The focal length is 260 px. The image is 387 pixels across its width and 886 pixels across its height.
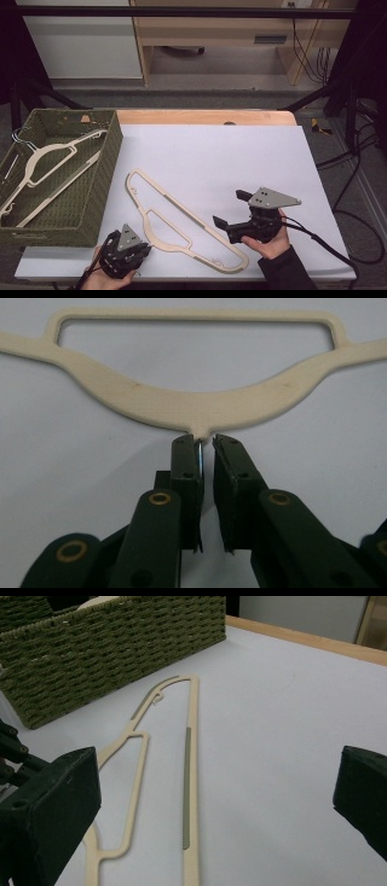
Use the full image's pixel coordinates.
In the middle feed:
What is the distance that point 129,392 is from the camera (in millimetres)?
121

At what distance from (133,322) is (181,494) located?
109 mm

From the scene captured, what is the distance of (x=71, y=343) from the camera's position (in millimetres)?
132

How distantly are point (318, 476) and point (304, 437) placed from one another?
0.060 ft

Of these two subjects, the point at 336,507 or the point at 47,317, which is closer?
the point at 336,507

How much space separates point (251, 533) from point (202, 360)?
0.297ft

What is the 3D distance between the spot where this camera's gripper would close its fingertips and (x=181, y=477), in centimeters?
4.2

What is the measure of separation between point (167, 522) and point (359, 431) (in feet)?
0.354

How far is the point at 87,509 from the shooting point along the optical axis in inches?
4.02

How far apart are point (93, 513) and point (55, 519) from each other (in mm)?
15

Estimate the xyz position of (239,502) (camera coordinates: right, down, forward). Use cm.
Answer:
(1.3, 1.6, 7.2)

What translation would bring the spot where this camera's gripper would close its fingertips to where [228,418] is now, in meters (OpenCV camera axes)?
(0.012, -0.018, 0.002)

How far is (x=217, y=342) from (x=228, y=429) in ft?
0.173

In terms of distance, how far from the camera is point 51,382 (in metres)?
0.123

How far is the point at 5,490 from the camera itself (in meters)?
0.102

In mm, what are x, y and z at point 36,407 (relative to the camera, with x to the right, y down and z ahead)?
(-73, -17, 117)

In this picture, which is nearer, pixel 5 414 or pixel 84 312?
pixel 5 414

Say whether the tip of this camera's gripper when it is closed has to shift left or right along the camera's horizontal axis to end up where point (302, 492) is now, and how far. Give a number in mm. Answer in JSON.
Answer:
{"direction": "right", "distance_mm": 43}

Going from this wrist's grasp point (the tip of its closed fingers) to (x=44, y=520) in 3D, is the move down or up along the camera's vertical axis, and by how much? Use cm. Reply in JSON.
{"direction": "down", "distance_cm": 2.3}

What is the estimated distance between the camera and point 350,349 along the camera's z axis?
140 mm

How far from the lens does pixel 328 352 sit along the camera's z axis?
5.56 inches

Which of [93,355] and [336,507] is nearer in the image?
[336,507]

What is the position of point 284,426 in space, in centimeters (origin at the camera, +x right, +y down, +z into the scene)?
(4.2, -0.7, 12.3)

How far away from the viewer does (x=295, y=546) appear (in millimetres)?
53

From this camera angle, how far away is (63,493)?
10.4 cm
